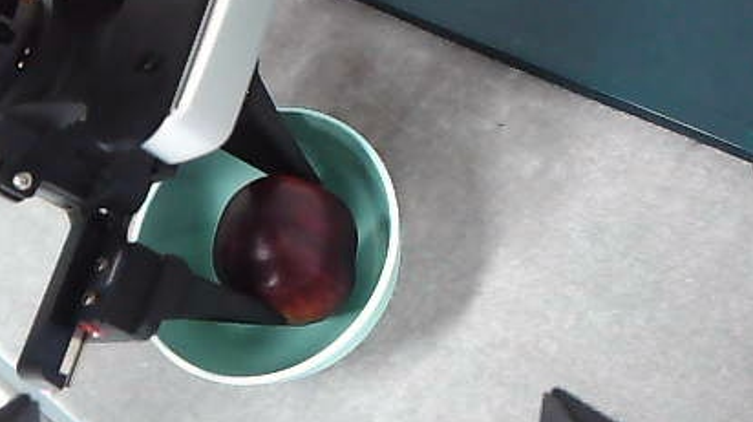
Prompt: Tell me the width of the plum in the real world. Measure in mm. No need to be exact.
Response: 59 mm.

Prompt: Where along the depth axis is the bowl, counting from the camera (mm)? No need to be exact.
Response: 332 mm.

